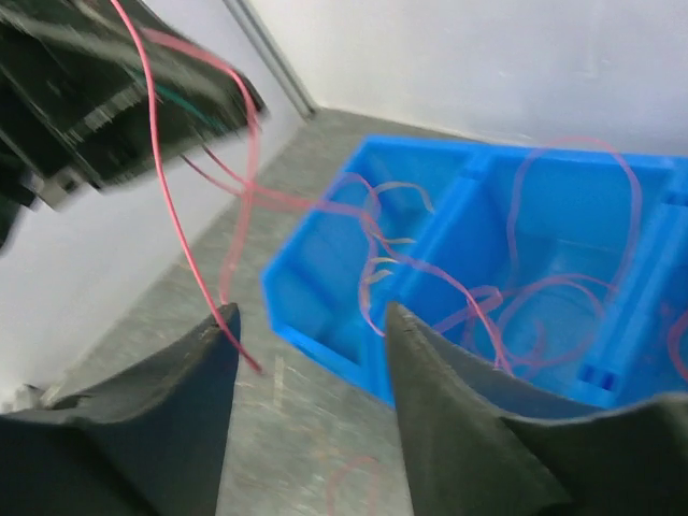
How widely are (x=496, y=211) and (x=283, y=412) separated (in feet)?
0.984

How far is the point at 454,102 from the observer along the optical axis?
0.589 metres

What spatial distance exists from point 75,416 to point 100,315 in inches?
34.45

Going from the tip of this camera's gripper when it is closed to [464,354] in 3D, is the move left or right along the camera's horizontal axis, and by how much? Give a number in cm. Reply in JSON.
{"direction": "right", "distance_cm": 3.6}

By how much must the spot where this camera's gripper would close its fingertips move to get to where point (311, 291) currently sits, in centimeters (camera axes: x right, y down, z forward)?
(-2.6, 2.0, 36.2)

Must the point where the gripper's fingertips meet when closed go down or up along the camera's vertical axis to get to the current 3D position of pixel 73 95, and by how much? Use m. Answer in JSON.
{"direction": "up", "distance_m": 0.076}

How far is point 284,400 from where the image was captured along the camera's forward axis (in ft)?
1.664

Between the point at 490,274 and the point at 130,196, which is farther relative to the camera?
the point at 130,196

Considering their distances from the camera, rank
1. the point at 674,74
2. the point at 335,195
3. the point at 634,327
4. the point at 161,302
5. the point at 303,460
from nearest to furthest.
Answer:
1. the point at 634,327
2. the point at 674,74
3. the point at 303,460
4. the point at 335,195
5. the point at 161,302

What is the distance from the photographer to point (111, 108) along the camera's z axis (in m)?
0.153

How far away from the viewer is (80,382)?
71.7 centimetres

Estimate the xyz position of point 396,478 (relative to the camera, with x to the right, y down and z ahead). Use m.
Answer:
(0.045, 0.191, 0.403)

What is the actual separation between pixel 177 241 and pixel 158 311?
0.578 ft

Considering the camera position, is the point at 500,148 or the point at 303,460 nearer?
the point at 500,148

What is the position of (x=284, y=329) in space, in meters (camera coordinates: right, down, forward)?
(-0.064, 0.076, 0.491)

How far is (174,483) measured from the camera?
8.3 cm

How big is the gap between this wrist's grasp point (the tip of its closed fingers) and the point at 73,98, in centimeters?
11.4

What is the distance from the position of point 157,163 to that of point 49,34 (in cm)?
4.8

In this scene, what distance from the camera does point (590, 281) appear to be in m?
0.422

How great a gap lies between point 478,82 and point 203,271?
0.480 meters

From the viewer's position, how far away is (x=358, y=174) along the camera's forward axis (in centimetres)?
52.1

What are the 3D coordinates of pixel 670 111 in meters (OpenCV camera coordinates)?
(0.270, -0.122, 0.399)

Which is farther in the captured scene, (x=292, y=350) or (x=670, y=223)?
(x=292, y=350)

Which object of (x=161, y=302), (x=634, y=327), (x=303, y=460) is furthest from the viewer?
(x=161, y=302)

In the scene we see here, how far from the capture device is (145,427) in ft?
0.228

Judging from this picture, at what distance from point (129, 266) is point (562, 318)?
2.329ft

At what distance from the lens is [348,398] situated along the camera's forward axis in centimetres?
47.2
